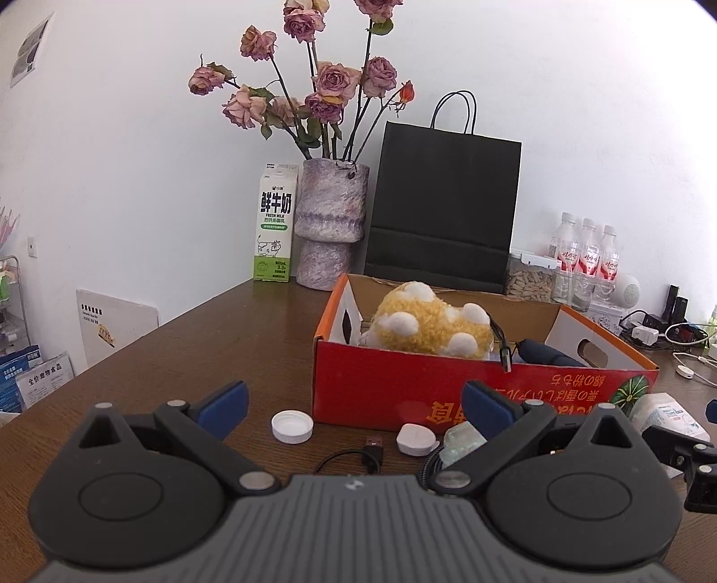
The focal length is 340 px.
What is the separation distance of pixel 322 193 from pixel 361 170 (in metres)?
0.082

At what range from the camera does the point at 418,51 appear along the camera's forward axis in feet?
1.864

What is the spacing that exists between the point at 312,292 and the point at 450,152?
35.4 centimetres

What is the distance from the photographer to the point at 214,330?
0.388 m

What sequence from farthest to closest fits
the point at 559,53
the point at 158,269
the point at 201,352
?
the point at 158,269 > the point at 559,53 > the point at 201,352

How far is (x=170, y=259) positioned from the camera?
774 millimetres

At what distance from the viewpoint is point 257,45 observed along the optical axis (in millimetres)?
431

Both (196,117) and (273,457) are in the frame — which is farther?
(196,117)

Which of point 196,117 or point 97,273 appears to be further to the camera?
point 97,273

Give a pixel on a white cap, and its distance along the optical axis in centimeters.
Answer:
(293, 427), 22.2 centimeters

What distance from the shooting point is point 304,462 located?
201 millimetres

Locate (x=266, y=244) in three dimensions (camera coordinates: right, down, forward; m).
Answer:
(-0.171, -0.107, 0.625)

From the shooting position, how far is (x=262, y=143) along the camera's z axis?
670mm

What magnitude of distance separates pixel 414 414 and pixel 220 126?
75.4cm

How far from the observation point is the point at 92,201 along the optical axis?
77.1cm

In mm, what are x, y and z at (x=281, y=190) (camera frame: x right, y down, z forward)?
(-141, -208, 601)

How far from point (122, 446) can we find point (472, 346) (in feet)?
0.786

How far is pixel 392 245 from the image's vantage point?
580 millimetres
